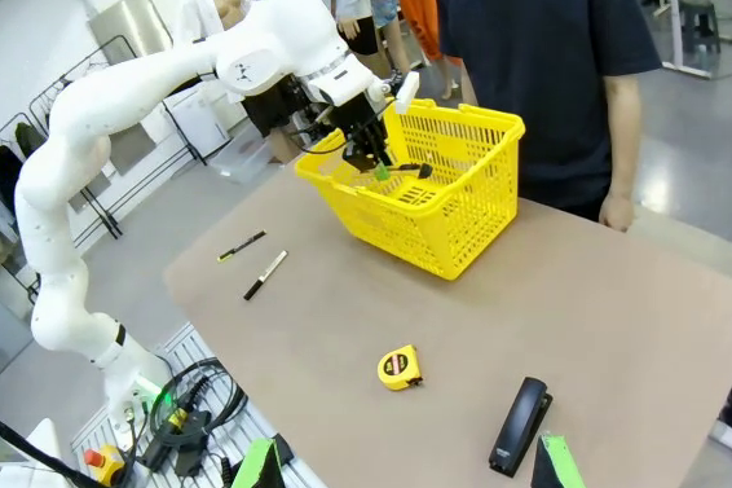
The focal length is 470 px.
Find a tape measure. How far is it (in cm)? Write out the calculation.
Pixel: (398, 373)
Opposite edges: (378, 375), (419, 363)
Size in pixels = √((419 − 378)² + (375 − 363)²) = 43 px
Physical size ≈ 6.2 cm
Distance = focal length × physical size ÷ size in pixels = 470 × 6.2 ÷ 43 = 67.8 cm
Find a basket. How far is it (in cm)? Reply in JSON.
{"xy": [436, 221], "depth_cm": 63.8}
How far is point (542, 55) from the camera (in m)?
0.750
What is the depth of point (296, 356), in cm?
77.2
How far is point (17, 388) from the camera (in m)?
2.731
